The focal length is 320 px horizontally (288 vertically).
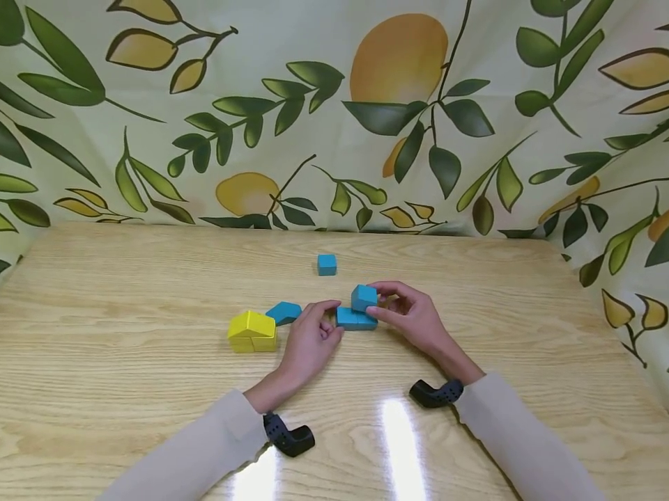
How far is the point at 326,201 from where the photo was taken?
1.794ft

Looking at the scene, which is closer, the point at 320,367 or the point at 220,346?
the point at 320,367

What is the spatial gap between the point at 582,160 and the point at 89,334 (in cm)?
77.7

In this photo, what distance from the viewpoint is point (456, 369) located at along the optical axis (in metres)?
0.431

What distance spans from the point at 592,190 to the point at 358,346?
51.4 cm

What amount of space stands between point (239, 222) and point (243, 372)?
12.30 inches

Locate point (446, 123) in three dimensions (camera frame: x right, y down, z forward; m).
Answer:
(0.151, -0.191, 0.447)

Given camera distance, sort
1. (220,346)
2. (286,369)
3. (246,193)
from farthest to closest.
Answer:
(246,193) > (220,346) > (286,369)

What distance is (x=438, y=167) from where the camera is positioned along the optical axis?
51.3cm

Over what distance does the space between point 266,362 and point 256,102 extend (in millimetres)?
385

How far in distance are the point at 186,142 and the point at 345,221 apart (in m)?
0.309

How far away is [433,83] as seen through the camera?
37.1 centimetres

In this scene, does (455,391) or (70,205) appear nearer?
(455,391)

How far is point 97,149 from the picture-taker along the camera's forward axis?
1.502ft

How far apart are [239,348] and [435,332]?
271mm

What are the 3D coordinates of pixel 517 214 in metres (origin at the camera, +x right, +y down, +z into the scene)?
(0.329, -0.073, 0.602)

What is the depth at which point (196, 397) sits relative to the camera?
411 mm

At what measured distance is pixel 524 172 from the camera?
54.5 centimetres

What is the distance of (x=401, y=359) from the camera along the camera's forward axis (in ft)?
1.576

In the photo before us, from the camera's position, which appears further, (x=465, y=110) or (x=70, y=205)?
(x=70, y=205)

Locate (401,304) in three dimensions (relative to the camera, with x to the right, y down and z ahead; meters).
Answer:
(0.107, 0.097, 0.522)

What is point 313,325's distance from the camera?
437 millimetres

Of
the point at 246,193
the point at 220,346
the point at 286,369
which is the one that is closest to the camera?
the point at 286,369
